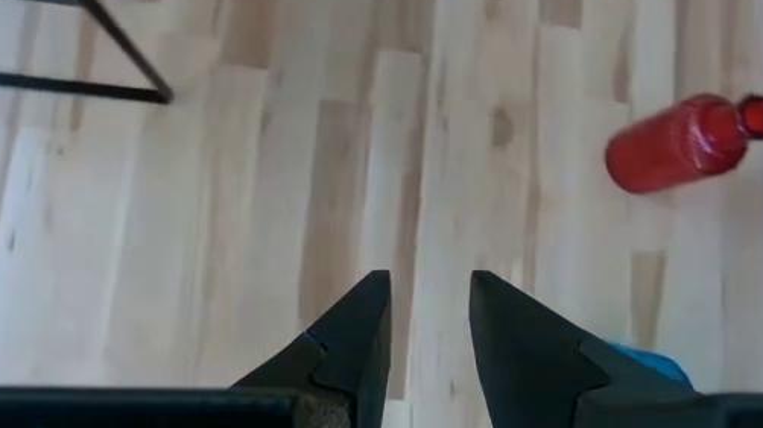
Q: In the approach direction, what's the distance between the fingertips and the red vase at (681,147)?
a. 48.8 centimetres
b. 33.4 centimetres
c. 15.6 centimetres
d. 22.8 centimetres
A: d
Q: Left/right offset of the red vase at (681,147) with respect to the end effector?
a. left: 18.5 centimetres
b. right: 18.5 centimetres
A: b
